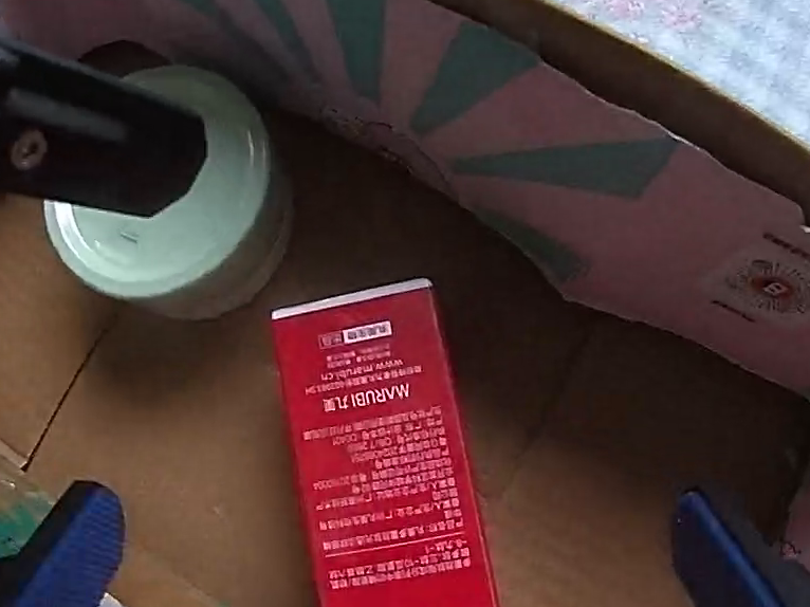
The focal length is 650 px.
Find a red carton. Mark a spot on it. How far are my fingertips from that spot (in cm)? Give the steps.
Where the fingertips would meet: at (396, 487), depth ≈ 12.9 cm
Red carton: at (390, 502), depth ≈ 14.2 cm
Ahead = object depth − fingertip depth = 14.2 − 12.9 = 1.3 cm
Right of the fingertips ≈ -0.1 cm
Down from the fingertips ≈ 0.7 cm
Total distance = √(ahead² + right² + down²) = √(1.3² + (-0.1)² + 0.7²) = 1.5 cm
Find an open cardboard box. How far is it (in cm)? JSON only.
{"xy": [602, 28], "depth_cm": 10.0}
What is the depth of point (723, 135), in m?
0.100
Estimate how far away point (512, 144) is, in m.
0.140
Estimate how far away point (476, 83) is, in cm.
12.9
